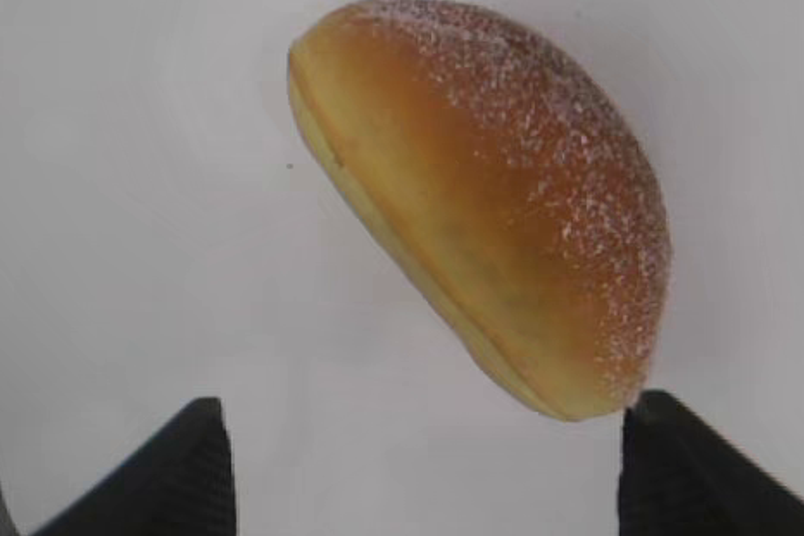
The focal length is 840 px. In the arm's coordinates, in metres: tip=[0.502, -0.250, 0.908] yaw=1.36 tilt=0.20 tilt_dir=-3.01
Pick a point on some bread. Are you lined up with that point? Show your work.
Bread: at (497, 190)
Where the gripper would land: (438, 288)
Gap right in the picture ≈ 0.011 m
Gap up in the picture ≈ 0.023 m
Picture right, in the arm's axes = (cos(yaw), sin(yaw)) = (cos(1.36), sin(1.36)) = (0.209, 0.978)
Picture up, in the arm's axes = (-sin(yaw), cos(yaw)) = (-0.978, 0.209)
Move = gap right · picture right + gap up · picture up = 0.011 · (0.209, 0.978) + 0.023 · (-0.978, 0.209) = (-0.020, 0.016) m
Target = tip + move = (0.502, -0.250) + (-0.020, 0.016) = (0.482, -0.234) m
Length of the move = √((-0.020)² + 0.016²) = 0.026 m
Lined up (within 0.02 m)? 0.026 ≥ 0.02, so no
